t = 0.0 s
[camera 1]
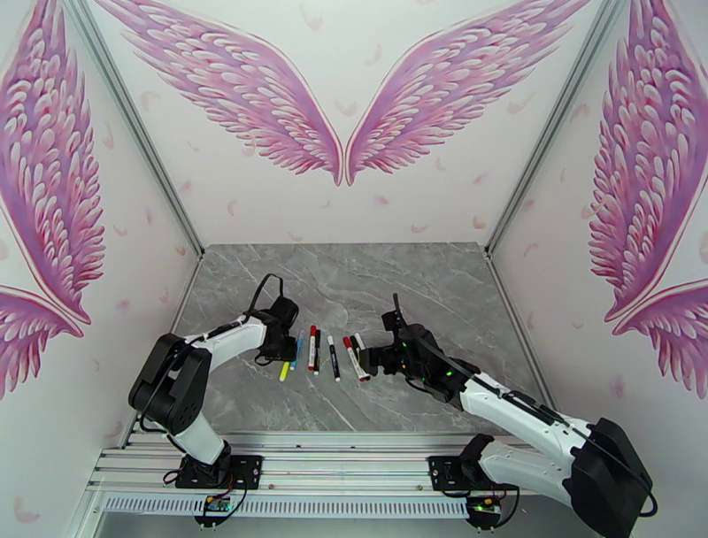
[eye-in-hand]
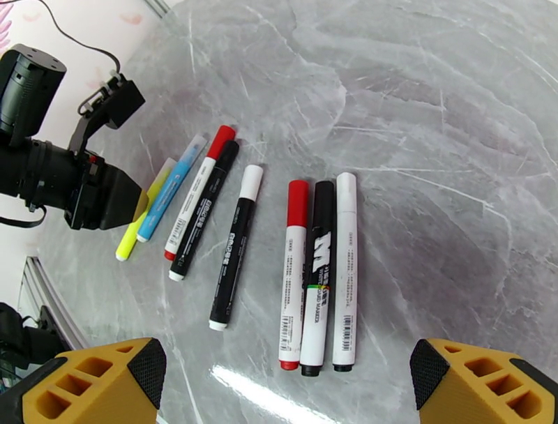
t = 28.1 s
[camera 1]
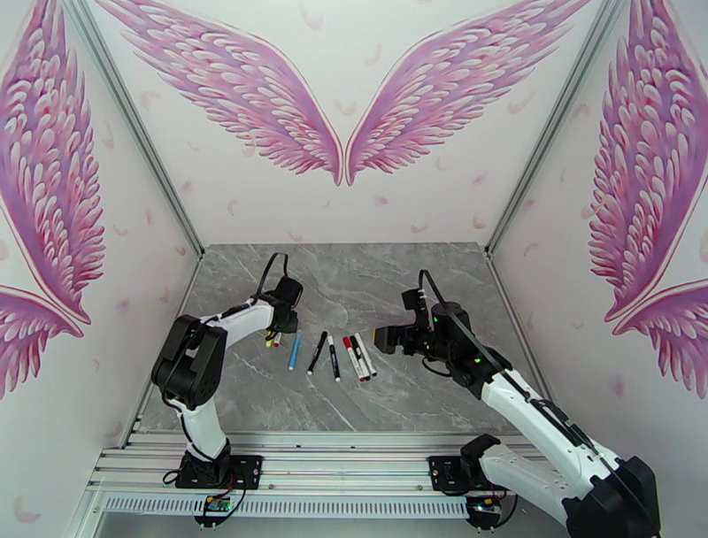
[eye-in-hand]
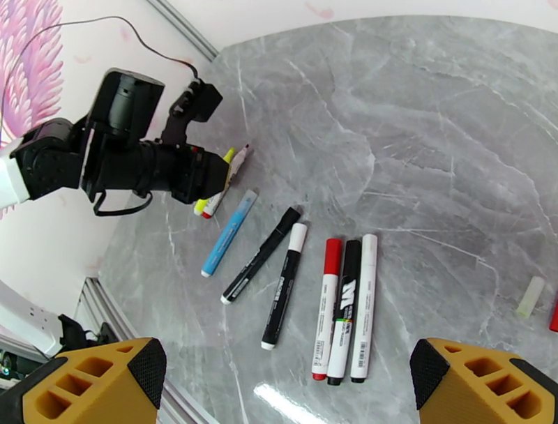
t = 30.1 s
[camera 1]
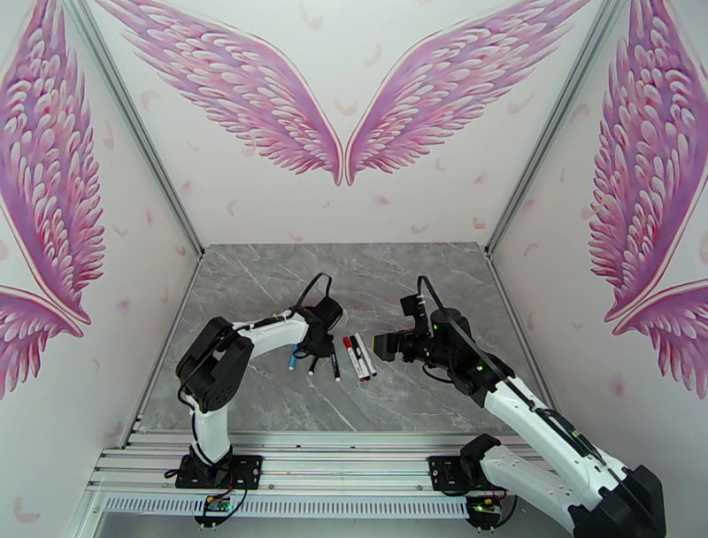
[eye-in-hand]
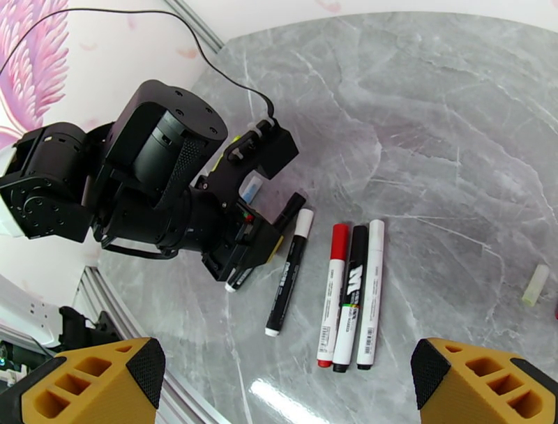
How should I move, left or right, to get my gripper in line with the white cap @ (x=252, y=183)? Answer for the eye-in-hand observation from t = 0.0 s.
left
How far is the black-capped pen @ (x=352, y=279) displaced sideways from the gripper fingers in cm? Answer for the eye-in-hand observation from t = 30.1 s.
6.0 cm to the right
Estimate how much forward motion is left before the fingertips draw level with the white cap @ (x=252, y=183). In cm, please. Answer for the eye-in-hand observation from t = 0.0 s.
18.2 cm
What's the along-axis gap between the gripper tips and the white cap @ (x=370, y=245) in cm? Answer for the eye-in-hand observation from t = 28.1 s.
17.7 cm
